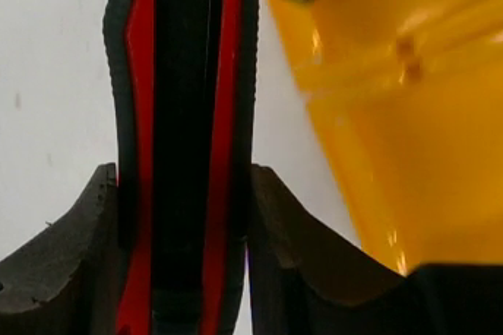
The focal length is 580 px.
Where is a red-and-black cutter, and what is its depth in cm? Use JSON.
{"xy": [183, 73], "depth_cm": 12.0}
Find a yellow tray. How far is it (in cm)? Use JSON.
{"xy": [478, 147], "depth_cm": 27.8}
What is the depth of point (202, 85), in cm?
12.1
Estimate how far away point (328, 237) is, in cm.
9.5
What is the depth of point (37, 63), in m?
0.383
